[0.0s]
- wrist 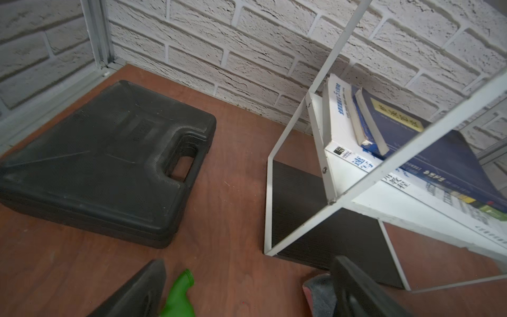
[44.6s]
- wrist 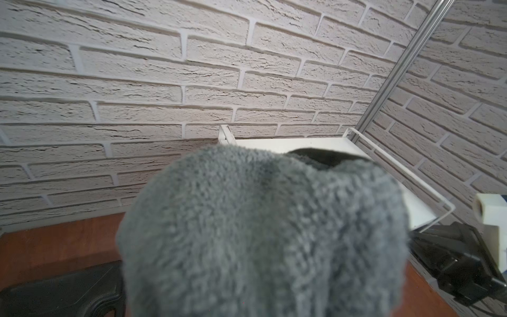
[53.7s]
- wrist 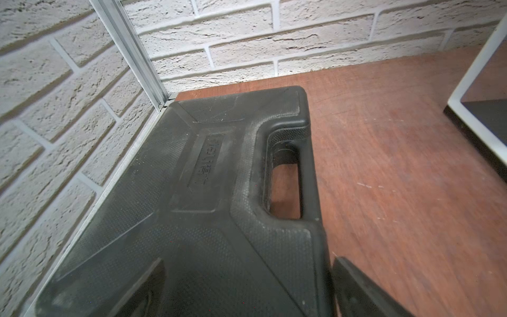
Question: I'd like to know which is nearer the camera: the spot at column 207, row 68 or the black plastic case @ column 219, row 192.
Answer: the black plastic case @ column 219, row 192

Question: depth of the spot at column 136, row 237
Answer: approximately 5 in

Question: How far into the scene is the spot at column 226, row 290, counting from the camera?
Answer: approximately 4 in

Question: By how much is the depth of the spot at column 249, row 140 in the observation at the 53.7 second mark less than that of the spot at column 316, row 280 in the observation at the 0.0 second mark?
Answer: 4 in

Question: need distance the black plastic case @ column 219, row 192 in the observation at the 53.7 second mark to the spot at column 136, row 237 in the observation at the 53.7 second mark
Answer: approximately 3 in

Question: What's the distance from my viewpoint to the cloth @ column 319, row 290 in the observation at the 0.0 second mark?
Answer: approximately 11 in

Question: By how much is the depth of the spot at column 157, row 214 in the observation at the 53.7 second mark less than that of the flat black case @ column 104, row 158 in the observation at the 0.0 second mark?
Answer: 3 in

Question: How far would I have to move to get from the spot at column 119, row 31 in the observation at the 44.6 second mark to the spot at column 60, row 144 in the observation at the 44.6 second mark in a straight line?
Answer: approximately 10 in

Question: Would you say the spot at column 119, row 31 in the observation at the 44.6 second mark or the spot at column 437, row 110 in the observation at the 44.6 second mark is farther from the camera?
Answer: the spot at column 437, row 110 in the observation at the 44.6 second mark

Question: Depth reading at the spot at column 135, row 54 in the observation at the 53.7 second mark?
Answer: approximately 15 in

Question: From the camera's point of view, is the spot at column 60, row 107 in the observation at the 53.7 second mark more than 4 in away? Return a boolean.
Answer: true

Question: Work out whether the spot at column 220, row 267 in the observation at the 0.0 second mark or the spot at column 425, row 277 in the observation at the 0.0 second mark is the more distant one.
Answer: the spot at column 425, row 277 in the observation at the 0.0 second mark

